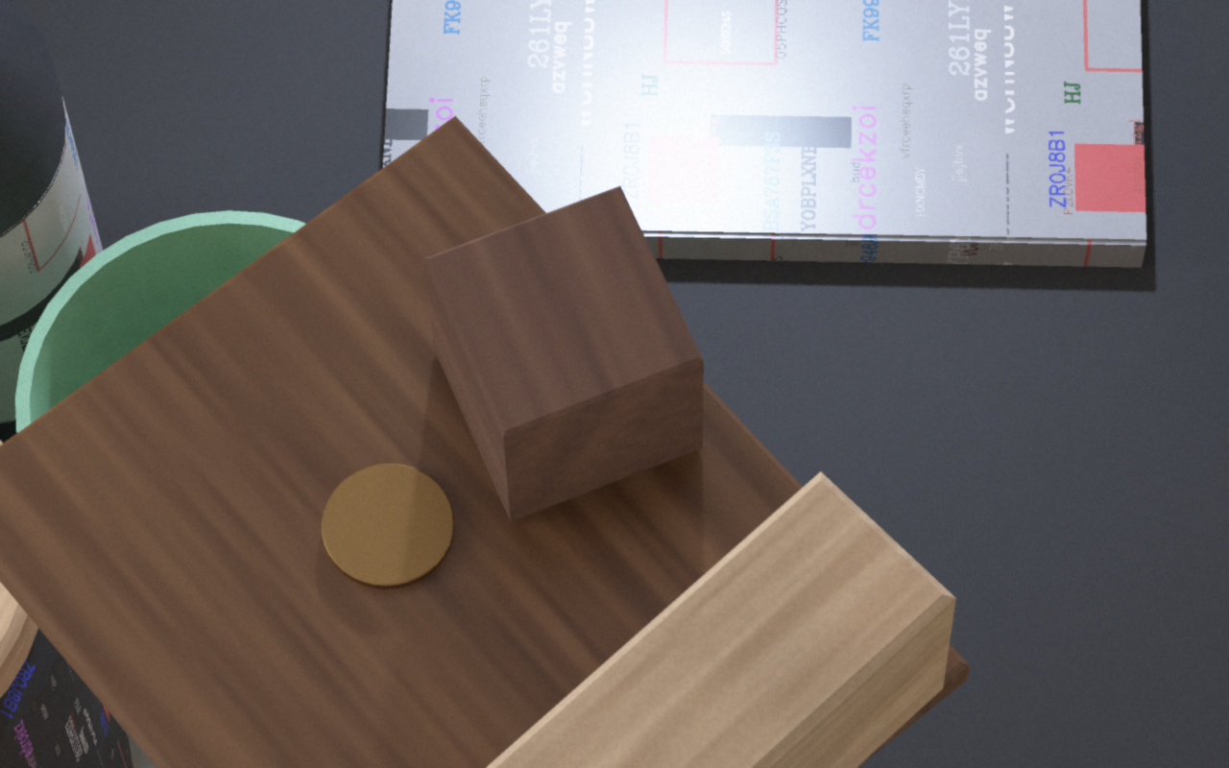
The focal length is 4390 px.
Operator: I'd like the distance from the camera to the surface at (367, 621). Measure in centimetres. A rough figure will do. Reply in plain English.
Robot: 66 centimetres or so.
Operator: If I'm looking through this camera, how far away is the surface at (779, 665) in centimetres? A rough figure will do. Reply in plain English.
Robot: The surface at (779, 665) sits about 62 centimetres away.
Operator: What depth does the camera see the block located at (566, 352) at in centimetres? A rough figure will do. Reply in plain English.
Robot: Approximately 65 centimetres.
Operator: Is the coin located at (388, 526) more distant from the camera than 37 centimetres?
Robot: yes
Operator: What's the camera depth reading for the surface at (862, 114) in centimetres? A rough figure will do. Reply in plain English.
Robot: 103 centimetres from the camera.
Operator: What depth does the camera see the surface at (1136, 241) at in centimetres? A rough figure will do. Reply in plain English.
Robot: About 101 centimetres from the camera.
